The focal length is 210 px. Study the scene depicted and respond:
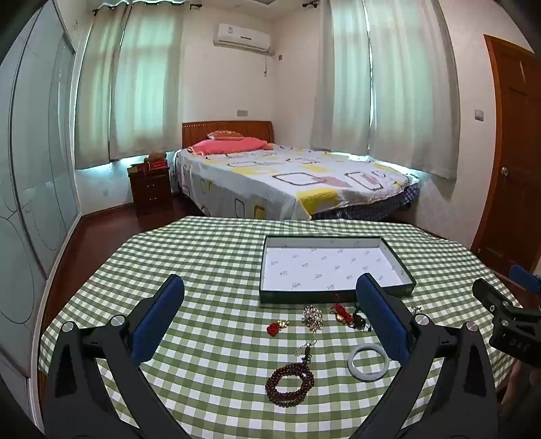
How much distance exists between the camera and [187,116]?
7.404ft

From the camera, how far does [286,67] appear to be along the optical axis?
242.2cm

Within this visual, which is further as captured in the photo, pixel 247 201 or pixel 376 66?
pixel 376 66

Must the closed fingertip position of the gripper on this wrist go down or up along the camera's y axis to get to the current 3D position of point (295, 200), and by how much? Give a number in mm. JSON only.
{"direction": "up", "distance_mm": 98}

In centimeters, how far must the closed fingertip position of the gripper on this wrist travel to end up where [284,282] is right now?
31.1

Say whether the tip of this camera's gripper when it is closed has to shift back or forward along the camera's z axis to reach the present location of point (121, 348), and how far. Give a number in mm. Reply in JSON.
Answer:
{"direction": "back", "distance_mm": 83}

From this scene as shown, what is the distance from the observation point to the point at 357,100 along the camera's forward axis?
1698mm

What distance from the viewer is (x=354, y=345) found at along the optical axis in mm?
270

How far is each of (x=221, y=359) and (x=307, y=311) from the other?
165mm

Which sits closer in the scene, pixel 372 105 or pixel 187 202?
pixel 372 105

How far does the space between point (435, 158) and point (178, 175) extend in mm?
2510

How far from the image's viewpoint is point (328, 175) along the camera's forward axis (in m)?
1.122

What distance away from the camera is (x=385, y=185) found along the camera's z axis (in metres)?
1.235

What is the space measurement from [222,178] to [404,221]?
1.669 meters

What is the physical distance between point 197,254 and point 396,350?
1.699ft

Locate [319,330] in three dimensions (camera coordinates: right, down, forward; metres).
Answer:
(0.082, 0.189, 0.308)

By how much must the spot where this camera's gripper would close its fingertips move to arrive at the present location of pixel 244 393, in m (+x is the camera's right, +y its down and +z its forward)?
(-0.035, 0.200, 0.072)

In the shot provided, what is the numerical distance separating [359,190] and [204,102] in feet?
7.597

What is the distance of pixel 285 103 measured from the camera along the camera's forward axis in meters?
2.658

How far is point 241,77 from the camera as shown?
246.5 centimetres

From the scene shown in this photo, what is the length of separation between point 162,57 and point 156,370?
280.8cm

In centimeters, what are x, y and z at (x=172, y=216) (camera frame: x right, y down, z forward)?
(-100.0, -1.1, 196.7)

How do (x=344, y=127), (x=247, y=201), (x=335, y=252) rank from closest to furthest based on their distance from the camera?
(x=335, y=252) → (x=247, y=201) → (x=344, y=127)

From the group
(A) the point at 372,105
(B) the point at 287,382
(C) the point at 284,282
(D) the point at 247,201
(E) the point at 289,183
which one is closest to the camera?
(B) the point at 287,382

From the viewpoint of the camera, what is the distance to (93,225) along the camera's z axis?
5.595 ft

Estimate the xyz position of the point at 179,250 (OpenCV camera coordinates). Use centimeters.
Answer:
(-25.1, 8.9, 52.7)

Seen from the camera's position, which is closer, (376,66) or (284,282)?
(284,282)
